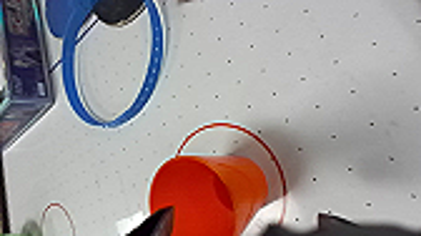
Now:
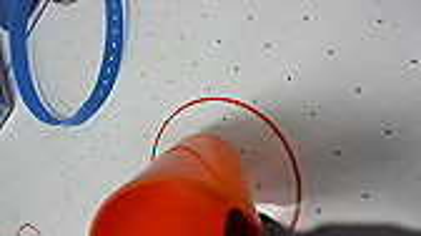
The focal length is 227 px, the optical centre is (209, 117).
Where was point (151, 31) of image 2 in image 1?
[184, 64]
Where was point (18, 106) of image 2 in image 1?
[59, 103]
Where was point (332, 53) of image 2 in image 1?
[318, 108]
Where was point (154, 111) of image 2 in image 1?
[180, 127]
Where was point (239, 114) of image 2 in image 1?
[247, 140]
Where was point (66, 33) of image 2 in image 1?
[111, 50]
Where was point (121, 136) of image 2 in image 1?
[150, 142]
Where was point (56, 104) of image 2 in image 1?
[95, 107]
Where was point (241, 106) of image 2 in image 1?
[249, 135]
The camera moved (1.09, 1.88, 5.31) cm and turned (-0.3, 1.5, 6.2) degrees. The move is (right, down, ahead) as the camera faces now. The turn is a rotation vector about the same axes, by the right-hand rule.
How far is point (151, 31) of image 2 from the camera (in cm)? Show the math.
In image 1: (184, 64)
Lens distortion: small
Without the rotation = (184, 64) rotated by (0.3, -1.5, -6.2) degrees = (172, 66)
Disparity in y = 66 - 31 = 35 px
Pixels from centre = 66 - 117 = -51 px
Depth = (focal length * move down - pixels from centre * move ahead) / disparity = (227 * 1.88 - (-51) * 5.31) / 35 = (426.76 - (-270.81)) / 35 = 697.57 / 35 = 19.9 cm
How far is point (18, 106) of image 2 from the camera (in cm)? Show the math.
In image 1: (59, 103)
Lens distortion: small
Without the rotation = (59, 103) rotated by (0.3, -1.5, -6.2) degrees = (50, 118)
Disparity in x = 50 - 18 = 32 px
Pixels from centre = 50 - 209 = -159 px
Depth = (focal length * move right - pixels from centre * move ahead) / disparity = (227 * 1.09 - (-159) * 5.31) / 32 = (247.43 - (-844.29)) / 32 = 1091.72 / 32 = 34.1 cm
